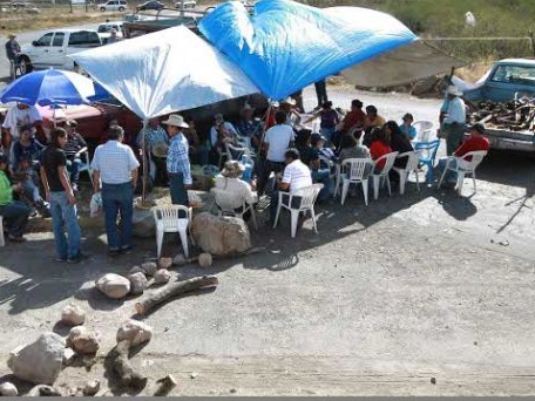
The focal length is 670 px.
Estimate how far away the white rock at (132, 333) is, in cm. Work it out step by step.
Opposite edges: (116, 334), (153, 334)
True span ≈ 33.4 cm
Span in pixels = 153 − 116 = 37 px
Distance from the camera = focal length × true span / span in pixels = 670 × 33.4 / 37 = 604.8 cm
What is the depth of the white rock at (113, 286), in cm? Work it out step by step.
Opposite edges: (94, 286), (131, 286)
True span ≈ 38.3 cm
Span in pixels = 131 − 94 = 37 px
Distance from the camera = focal length × true span / span in pixels = 670 × 38.3 / 37 = 693.5 cm
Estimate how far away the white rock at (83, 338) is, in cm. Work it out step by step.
Opposite edges: (66, 341), (99, 341)
True span ≈ 28.7 cm
Span in pixels = 99 − 66 = 33 px
Distance from the camera = focal length × true span / span in pixels = 670 × 28.7 / 33 = 582.7 cm
